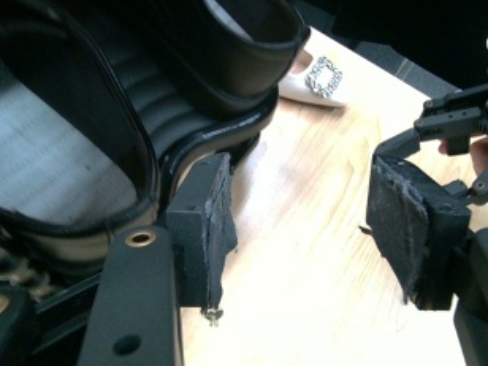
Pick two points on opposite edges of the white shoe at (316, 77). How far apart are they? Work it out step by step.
Physical size ≈ 6.3 cm
Edge pixels: (310, 104), (322, 58)
Apparent size = √((322 - 310)² + (104 - 58)²) = 48 px
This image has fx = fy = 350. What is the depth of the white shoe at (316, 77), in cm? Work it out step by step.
Depth = focal length × physical size / apparent size = 350 × 6.3 / 48 = 45.9 cm
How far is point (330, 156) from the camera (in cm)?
43.1
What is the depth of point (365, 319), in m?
0.34
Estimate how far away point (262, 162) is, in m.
0.40
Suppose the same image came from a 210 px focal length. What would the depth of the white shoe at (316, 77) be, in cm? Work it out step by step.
Depth = focal length × physical size / apparent size = 210 × 6.3 / 48 = 27.6 cm
